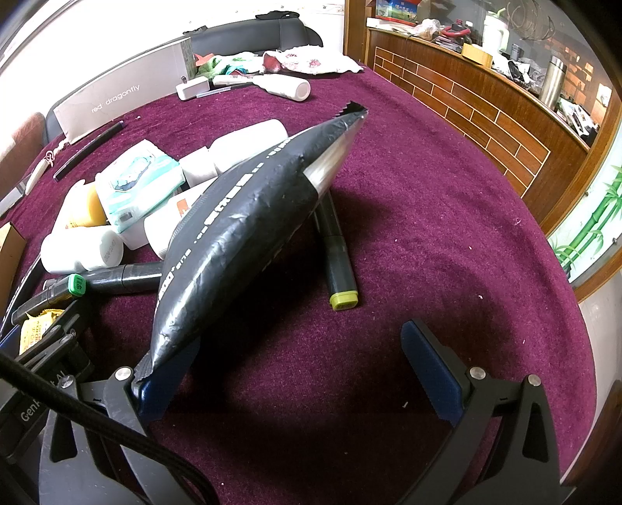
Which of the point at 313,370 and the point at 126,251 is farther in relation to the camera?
the point at 126,251

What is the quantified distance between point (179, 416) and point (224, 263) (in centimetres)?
8.4

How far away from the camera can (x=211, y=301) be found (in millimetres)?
72

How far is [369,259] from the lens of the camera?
13.2cm

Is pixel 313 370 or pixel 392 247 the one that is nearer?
pixel 313 370

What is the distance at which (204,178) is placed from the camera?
14.7cm

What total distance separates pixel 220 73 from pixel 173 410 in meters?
0.488

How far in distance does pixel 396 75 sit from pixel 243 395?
1.203 m

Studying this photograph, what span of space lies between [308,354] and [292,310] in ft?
0.078

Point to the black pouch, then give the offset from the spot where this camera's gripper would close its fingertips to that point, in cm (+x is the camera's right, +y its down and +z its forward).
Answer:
(248, 217), offset (-1.7, -4.9, -5.5)

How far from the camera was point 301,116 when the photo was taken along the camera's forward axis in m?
0.228

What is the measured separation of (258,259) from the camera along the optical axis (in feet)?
0.262

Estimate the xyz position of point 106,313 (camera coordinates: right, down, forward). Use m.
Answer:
(-0.123, 0.037, 0.113)

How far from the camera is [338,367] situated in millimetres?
101

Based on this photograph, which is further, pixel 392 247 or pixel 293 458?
pixel 392 247

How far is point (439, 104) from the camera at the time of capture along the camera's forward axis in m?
0.635

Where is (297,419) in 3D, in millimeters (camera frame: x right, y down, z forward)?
(-1, 73, 88)

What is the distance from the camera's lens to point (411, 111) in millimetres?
237
